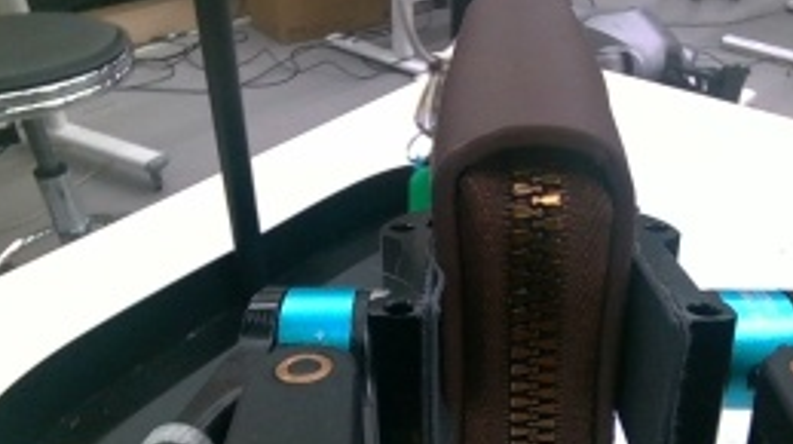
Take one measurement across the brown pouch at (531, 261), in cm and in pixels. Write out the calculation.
Actual span ≈ 2.4 cm
Opposite edges: (439, 261), (629, 261)
Span in the image = 629 - 439 = 190 px
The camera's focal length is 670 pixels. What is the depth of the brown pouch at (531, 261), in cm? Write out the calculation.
Depth = focal length · actual span / span in the image = 670 · 2.4 / 190 = 8.5 cm
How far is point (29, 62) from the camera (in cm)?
86.0
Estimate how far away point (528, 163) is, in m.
0.080
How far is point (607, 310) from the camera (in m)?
0.086
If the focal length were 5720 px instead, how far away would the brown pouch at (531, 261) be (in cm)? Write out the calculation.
Depth = focal length · actual span / span in the image = 5720 · 2.4 / 190 = 72.3 cm
